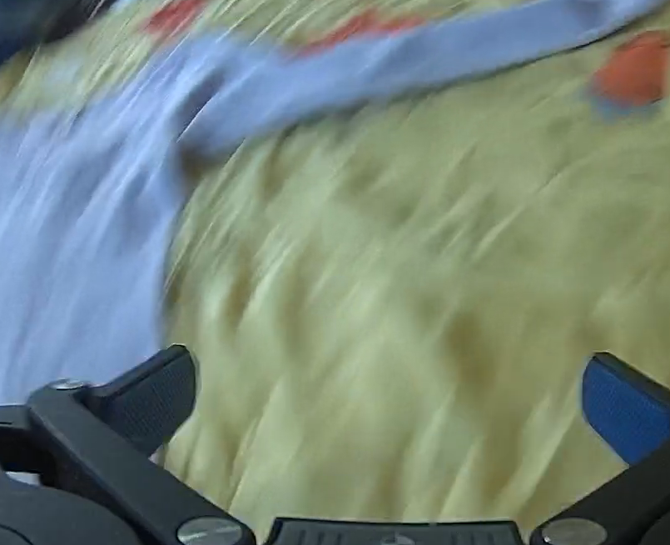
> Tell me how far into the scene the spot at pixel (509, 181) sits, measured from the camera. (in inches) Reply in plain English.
The estimated depth of the spot at pixel (509, 181) from the camera is 12.0 inches.
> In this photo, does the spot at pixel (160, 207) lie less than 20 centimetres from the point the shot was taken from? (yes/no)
no
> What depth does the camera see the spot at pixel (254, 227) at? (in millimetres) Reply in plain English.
From the lens, the spot at pixel (254, 227) is about 349 millimetres away.
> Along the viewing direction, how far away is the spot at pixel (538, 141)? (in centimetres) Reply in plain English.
In this image, the depth of the spot at pixel (538, 141) is roughly 31.7 centimetres.
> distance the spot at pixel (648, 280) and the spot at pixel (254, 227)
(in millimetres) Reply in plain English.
The spot at pixel (648, 280) and the spot at pixel (254, 227) sit about 212 millimetres from each other.
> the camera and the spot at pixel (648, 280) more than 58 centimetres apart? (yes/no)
no
